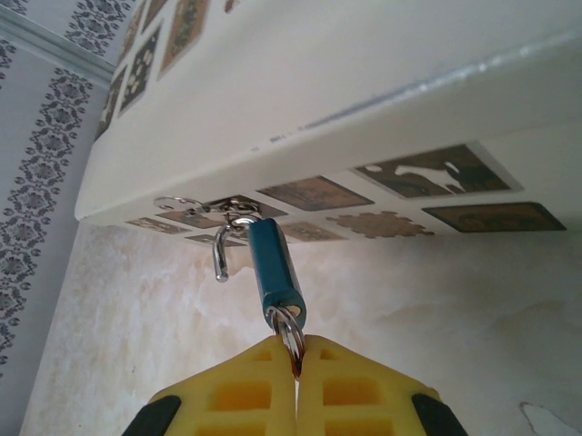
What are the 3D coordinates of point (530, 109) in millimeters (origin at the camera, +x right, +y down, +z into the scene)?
(34, -16, 50)

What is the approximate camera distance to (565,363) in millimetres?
90

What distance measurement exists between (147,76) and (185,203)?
67 mm

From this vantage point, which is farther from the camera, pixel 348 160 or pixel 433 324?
pixel 433 324

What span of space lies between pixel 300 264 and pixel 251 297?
1.55 inches

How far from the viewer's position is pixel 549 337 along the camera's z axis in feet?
0.308

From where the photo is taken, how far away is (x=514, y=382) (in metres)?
0.097

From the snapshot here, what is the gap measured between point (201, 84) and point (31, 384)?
70.5cm

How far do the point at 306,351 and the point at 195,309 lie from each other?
0.559ft

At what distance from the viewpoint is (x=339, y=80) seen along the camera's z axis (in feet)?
0.206

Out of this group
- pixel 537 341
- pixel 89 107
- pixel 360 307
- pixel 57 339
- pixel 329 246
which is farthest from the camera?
pixel 89 107

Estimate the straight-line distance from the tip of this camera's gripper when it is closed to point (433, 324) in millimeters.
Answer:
53

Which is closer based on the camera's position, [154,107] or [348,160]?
[348,160]

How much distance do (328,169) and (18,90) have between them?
0.806 m

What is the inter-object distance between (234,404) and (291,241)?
105mm

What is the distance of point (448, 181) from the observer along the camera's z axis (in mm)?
78

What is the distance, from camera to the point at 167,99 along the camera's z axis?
127 millimetres

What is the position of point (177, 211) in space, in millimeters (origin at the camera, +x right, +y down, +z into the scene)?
(-43, -4, 137)

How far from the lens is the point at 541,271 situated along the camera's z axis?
10.0 centimetres

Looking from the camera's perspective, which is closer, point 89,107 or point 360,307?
point 360,307

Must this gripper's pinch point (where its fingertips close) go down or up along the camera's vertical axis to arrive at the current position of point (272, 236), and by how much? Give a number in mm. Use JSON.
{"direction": "up", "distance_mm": 31}

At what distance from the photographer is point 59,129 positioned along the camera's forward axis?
691mm

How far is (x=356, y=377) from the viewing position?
71 millimetres

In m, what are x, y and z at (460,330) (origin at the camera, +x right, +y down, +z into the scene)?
(0.053, 0.034, 0.111)

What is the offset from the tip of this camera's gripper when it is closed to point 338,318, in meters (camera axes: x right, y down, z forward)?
(0.019, 0.005, 0.054)

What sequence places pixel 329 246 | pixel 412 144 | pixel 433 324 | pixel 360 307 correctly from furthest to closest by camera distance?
pixel 329 246
pixel 360 307
pixel 433 324
pixel 412 144

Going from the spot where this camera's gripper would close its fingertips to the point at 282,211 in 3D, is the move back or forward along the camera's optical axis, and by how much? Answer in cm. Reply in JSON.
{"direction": "forward", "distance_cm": 2.6}
